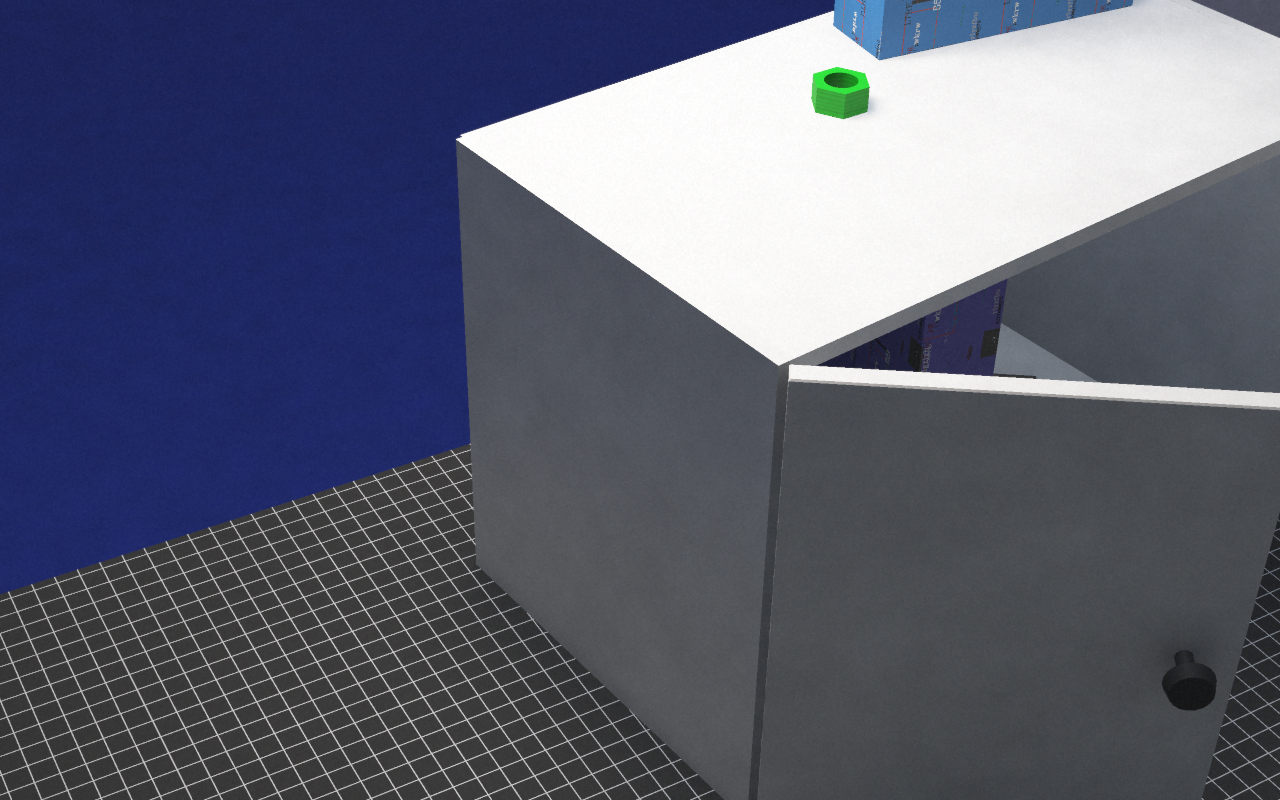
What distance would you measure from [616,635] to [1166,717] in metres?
0.334

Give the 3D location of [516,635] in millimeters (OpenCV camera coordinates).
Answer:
(-81, 155, 1255)

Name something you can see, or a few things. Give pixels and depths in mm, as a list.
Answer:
- nut (840, 92): 1138 mm

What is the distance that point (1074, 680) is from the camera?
40.41 inches

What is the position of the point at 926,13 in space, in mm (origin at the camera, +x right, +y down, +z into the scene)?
(182, -245, 1208)

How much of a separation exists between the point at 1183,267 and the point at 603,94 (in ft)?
1.537

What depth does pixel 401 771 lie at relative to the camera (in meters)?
1.156

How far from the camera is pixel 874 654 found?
102.7 cm

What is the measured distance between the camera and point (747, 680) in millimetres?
1069

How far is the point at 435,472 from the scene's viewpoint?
4.574ft

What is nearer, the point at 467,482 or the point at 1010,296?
the point at 467,482

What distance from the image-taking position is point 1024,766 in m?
1.067

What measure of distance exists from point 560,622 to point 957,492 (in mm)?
363

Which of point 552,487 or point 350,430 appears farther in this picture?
point 350,430

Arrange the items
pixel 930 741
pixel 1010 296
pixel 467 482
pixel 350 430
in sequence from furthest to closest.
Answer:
pixel 350 430 > pixel 1010 296 > pixel 467 482 > pixel 930 741

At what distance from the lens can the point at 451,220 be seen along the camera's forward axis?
3.475m

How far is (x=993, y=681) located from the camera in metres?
1.032

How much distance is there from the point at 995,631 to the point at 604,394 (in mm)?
255
